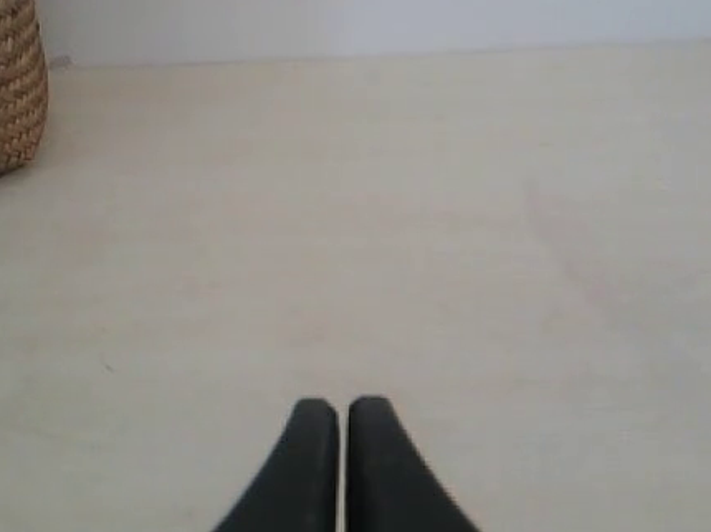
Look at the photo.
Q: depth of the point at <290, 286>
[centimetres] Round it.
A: 43 cm
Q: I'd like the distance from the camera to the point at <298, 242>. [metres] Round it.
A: 0.46 m
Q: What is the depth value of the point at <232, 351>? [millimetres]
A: 390 mm
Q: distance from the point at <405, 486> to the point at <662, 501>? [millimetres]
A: 260 mm
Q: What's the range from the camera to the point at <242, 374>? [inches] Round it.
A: 15 in
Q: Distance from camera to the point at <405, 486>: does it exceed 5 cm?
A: yep
